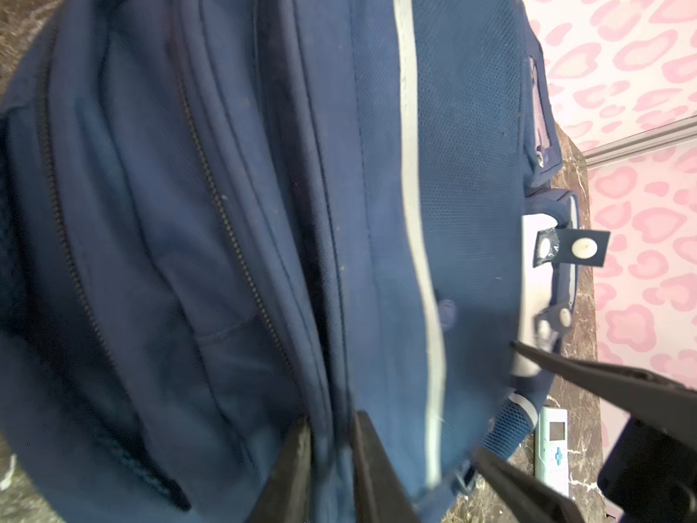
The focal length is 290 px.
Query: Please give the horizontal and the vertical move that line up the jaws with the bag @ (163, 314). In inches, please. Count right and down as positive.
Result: -2.2, -1.1
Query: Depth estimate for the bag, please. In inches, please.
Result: 3.9
